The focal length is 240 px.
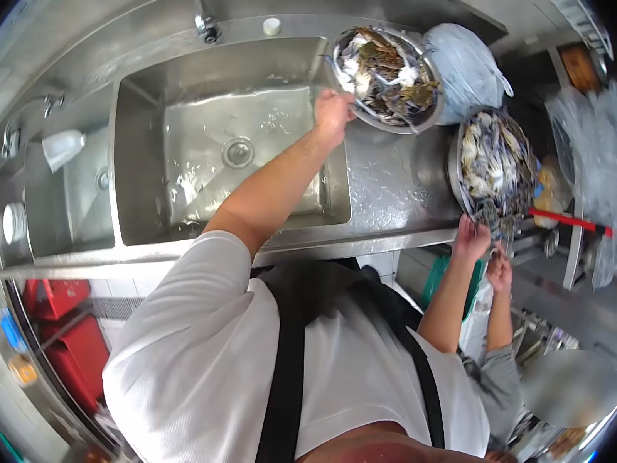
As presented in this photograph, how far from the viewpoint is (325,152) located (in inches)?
15.54

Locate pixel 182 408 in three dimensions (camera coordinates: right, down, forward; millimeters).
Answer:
(-79, 113, 104)

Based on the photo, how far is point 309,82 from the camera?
0.699 metres

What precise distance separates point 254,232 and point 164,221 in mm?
611

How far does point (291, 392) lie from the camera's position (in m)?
0.142

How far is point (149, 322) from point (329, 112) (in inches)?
16.16

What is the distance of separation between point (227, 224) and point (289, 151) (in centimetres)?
15.3

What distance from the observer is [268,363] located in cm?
15.5

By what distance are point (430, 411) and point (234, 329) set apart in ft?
0.653

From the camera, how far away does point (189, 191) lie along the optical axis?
0.789 metres

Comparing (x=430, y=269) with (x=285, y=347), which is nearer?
(x=285, y=347)

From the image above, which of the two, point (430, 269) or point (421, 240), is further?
point (430, 269)

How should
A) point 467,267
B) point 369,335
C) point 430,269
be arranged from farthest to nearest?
point 430,269 → point 467,267 → point 369,335

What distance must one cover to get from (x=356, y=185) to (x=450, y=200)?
0.990ft

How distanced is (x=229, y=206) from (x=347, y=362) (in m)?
0.250

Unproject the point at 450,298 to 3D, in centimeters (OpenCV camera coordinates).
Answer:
(28.9, 13.5, 40.8)

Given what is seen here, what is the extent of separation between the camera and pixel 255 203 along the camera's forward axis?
0.325 metres

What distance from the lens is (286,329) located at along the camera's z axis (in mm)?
194

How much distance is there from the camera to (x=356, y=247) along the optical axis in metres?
0.534

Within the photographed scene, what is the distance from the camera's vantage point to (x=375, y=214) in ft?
1.825

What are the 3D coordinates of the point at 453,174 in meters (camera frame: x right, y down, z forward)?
(0.371, -0.145, 0.512)

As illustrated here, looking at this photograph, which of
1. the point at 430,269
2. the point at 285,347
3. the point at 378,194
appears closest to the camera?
the point at 285,347
